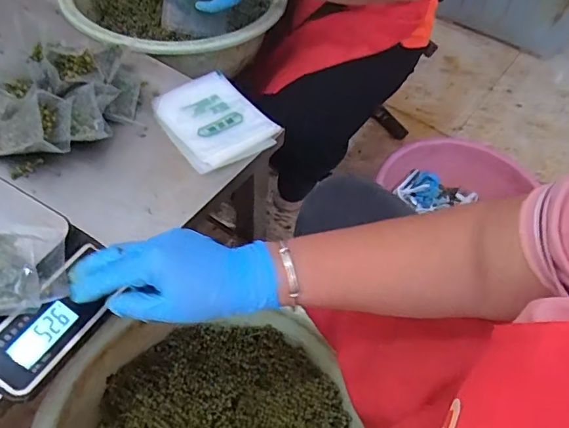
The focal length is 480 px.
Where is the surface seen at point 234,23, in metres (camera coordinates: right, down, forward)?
(-0.089, -0.338, 0.855)

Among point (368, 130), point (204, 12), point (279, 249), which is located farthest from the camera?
point (368, 130)

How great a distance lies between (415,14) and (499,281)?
0.623 m

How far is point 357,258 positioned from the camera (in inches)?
15.33

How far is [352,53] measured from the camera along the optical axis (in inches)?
31.98

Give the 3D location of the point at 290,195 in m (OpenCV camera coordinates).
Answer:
(0.013, -0.042, 1.082)

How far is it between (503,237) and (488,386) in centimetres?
14.1

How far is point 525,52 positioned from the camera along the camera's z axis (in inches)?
66.64

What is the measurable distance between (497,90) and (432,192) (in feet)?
1.939

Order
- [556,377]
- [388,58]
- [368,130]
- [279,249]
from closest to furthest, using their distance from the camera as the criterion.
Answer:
[556,377] < [279,249] < [388,58] < [368,130]

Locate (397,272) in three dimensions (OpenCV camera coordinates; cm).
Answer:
(9.3, 4.8, 39.5)

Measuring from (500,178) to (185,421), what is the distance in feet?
3.008

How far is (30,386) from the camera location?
1.381 ft

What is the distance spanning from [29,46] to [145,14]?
329 mm

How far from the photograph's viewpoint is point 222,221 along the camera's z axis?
2.693 feet

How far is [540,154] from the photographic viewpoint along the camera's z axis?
137.3 centimetres

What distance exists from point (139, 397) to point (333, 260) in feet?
1.122

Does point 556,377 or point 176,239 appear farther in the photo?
point 176,239

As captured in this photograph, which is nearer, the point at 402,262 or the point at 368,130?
the point at 402,262

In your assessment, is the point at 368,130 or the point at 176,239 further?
the point at 368,130

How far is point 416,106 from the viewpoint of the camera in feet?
4.589

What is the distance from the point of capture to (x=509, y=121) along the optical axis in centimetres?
140.6

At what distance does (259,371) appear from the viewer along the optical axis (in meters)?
0.626
